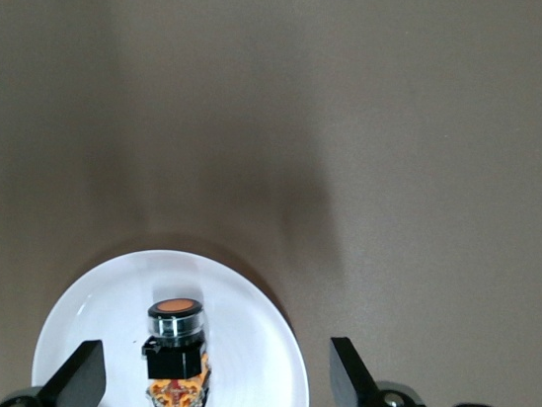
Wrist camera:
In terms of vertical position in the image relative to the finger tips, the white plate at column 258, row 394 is further down.
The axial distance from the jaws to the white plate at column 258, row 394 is 8.1 cm.
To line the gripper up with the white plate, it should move 2.2 cm to the right and 7.6 cm down.
